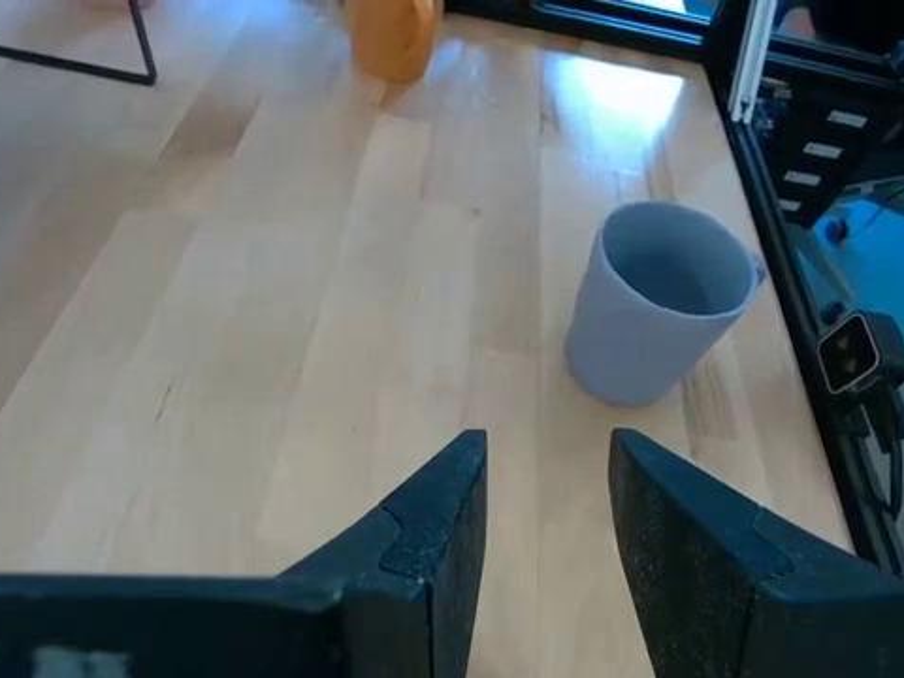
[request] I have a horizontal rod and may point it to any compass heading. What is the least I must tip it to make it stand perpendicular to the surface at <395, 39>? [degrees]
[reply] About 6°
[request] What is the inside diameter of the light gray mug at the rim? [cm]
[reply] About 8cm
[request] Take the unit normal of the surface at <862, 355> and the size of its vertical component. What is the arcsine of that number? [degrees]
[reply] About 12°
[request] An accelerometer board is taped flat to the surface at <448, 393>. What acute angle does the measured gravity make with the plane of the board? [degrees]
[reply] About 90°
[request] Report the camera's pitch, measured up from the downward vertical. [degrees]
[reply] About 38°
